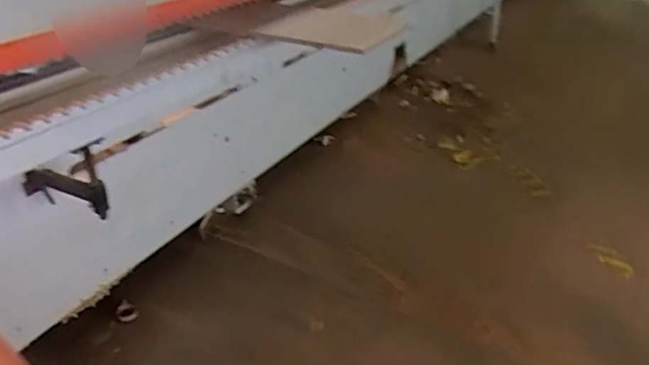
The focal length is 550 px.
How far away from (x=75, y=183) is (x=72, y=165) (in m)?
0.20

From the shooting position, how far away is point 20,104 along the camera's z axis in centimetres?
128.5

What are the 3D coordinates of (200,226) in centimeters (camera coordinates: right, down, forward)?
(-55.1, 19.7, 242.5)

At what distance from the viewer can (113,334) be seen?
1848 mm

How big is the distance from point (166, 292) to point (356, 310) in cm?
70.9

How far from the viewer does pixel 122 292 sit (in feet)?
6.45

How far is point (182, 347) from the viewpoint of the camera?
6.111 feet

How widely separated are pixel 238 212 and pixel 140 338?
0.82 meters

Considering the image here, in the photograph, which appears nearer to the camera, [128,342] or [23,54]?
[23,54]

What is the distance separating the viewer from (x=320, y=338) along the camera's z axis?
6.113 ft

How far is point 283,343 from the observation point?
1.89m

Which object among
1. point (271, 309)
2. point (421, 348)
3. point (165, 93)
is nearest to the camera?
point (165, 93)

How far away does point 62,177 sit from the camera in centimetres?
147.9

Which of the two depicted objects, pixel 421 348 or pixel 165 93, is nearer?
pixel 165 93

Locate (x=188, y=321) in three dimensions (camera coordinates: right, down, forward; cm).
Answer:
(-48.7, 49.7, 195.3)

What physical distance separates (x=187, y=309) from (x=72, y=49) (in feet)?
3.26

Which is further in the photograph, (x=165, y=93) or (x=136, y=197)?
(x=136, y=197)

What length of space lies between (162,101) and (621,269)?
6.191ft

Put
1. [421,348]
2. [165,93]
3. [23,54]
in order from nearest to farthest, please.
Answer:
1. [23,54]
2. [165,93]
3. [421,348]

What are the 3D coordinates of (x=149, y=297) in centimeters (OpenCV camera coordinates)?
(-63.6, 41.9, 198.3)

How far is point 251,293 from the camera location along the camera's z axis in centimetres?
209.1

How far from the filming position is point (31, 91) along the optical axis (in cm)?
134.4

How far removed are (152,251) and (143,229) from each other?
93mm
